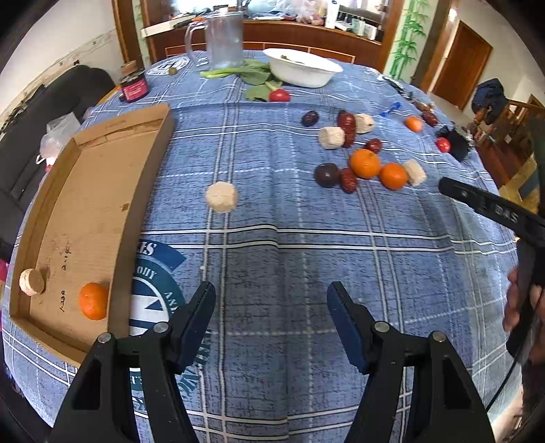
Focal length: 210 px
Depth reading at the box at [143, 177]? Around 6.5 in
The spot at pixel [201, 304] is how far from the box at [143, 177]? Around 5.6 in
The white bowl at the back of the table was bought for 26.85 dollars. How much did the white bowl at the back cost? The white bowl cost 26.85 dollars.
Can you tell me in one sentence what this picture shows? A table covered with a blue checked cloth holds scattered small round items, some orange and some dark, with a brown tray on the left and black gripper fingers reaching in from the bottom.
Estimate the distance between the camera and the spot at pixel [396, 69]. Around 27.3 in
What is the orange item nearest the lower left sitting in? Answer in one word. Tray
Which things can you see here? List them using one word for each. Tablecloth, tray, fruit, leaves, bowl, pitcher, jar, gripper, hand
